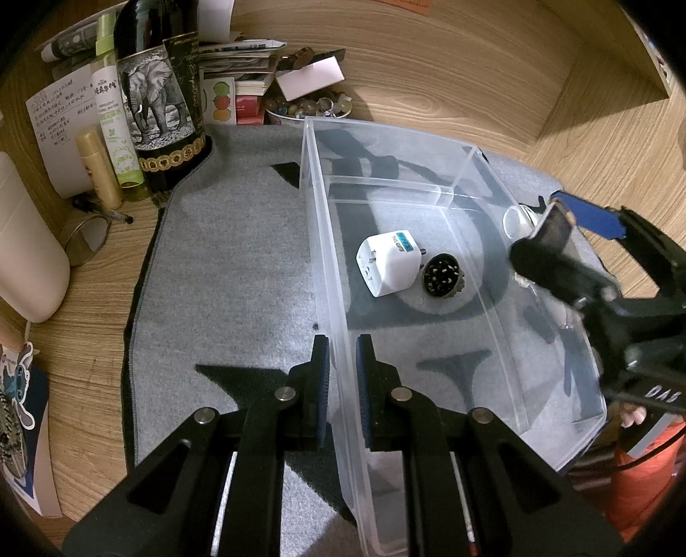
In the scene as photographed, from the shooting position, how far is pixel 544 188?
1.147 ft

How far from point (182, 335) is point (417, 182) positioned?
24.1 cm

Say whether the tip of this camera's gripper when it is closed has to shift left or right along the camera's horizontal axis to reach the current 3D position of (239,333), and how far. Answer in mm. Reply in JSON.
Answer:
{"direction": "left", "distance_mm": 66}

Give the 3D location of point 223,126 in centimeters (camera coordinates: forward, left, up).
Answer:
(22.6, 12.8, 16.1)

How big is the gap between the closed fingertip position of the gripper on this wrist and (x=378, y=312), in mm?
57

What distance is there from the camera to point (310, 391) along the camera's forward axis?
3.14 inches

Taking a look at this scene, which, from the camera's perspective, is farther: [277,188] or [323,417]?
[277,188]

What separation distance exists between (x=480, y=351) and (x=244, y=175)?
10.19 inches

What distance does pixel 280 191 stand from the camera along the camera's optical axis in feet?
0.744

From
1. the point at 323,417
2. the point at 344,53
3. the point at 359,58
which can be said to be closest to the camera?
the point at 323,417

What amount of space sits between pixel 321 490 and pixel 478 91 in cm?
53.3

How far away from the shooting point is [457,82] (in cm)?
30.4

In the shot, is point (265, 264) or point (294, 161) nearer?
point (265, 264)

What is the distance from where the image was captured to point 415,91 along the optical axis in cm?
32.2

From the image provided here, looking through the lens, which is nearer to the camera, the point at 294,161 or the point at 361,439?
the point at 361,439

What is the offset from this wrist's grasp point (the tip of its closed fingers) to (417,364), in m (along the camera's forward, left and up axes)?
(0.034, -0.050, -0.024)

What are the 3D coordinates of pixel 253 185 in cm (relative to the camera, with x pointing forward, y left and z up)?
(22.5, 8.4, 8.6)

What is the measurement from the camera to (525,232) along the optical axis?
0.161 metres

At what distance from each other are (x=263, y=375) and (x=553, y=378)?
0.243 metres

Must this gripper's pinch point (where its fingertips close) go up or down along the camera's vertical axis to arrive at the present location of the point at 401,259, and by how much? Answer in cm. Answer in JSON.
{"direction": "up", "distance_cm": 4.6}

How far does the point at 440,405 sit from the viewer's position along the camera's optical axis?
15.1 cm

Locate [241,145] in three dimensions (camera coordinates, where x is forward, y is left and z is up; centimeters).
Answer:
(23.6, 10.7, 13.7)

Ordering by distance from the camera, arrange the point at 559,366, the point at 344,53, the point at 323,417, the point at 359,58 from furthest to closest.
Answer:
the point at 359,58 → the point at 344,53 → the point at 559,366 → the point at 323,417

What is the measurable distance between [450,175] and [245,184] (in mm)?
200

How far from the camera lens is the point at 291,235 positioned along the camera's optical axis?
0.204 meters

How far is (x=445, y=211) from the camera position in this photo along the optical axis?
10.03 inches

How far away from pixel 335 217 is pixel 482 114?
370 millimetres
